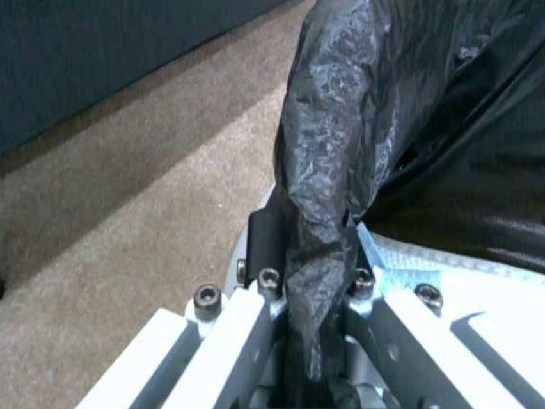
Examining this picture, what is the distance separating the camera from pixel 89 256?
0.415 metres

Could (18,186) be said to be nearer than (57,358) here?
No

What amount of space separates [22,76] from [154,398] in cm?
24.2

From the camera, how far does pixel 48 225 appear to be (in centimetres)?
41.5

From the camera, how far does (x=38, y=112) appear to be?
247 mm

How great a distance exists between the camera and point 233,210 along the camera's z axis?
0.508m

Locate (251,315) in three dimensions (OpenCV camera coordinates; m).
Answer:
(-0.006, 0.022, 0.084)

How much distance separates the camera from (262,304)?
88 millimetres

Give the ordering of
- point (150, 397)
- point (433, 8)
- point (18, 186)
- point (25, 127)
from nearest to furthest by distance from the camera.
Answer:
point (150, 397)
point (433, 8)
point (25, 127)
point (18, 186)

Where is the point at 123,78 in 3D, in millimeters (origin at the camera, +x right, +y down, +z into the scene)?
(-142, -91, 295)

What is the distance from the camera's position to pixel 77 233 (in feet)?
1.382

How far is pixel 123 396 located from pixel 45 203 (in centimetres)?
45.9

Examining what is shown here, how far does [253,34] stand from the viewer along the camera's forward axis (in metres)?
0.697

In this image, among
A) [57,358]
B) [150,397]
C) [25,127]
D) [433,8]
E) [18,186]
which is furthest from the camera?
[18,186]

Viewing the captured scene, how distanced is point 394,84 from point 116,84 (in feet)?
0.857

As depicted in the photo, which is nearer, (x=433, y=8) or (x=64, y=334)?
(x=433, y=8)

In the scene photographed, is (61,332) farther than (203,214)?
No

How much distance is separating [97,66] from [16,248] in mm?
255

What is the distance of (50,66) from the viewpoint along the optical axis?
235 mm

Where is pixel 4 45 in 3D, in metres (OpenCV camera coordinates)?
(-0.180, -0.080, 0.205)

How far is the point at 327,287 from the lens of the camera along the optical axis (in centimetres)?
9.4

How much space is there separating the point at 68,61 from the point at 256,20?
54.4 centimetres

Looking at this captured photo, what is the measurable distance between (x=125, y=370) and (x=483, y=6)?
19.5 cm
